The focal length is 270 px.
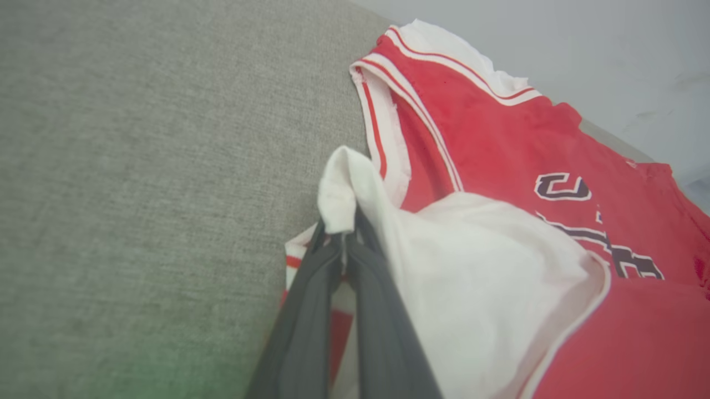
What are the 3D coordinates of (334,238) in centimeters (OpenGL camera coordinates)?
(-0.5, -1.5, -8.2)

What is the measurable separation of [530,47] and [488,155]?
45.2 cm

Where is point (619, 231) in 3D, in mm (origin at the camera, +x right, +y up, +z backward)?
(220, -36, -216)

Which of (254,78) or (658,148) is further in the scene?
(658,148)

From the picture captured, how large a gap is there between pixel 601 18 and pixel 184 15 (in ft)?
2.06

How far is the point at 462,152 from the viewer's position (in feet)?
0.59

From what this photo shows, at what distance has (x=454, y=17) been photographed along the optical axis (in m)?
0.45

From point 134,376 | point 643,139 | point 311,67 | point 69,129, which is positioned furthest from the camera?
point 643,139

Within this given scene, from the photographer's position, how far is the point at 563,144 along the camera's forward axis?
221 millimetres

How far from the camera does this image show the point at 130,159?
10.4cm

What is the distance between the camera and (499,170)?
18.2 centimetres

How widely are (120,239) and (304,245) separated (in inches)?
2.46

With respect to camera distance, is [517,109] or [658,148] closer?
[517,109]

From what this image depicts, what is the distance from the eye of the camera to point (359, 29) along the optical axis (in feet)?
0.78

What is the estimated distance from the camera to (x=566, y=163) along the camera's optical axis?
0.676ft

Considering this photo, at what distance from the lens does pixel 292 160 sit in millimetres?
132

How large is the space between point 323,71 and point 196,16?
8.2cm

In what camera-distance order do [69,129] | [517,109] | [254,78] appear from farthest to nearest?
[517,109] > [254,78] > [69,129]

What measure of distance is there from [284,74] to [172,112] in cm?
6.8

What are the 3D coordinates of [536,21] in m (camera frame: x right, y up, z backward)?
(0.315, 0.285, -0.455)

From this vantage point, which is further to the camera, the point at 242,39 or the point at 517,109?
the point at 517,109

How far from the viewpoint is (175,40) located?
0.15m

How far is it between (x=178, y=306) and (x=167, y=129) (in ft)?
0.24
